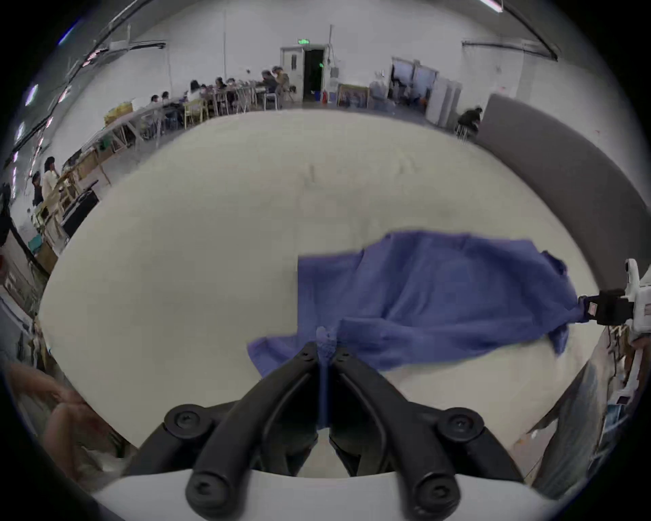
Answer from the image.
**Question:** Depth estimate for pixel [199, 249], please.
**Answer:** 22.1 cm.

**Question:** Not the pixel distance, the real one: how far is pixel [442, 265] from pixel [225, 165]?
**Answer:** 48.6 cm.

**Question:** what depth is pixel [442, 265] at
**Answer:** 21.4 cm.

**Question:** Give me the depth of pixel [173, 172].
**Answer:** 39.0 cm.

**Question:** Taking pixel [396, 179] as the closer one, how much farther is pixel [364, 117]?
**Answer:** 50.2 cm.

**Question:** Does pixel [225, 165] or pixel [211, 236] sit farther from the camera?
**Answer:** Pixel [225, 165].

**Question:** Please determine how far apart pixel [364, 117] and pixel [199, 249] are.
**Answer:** 108.9 cm.

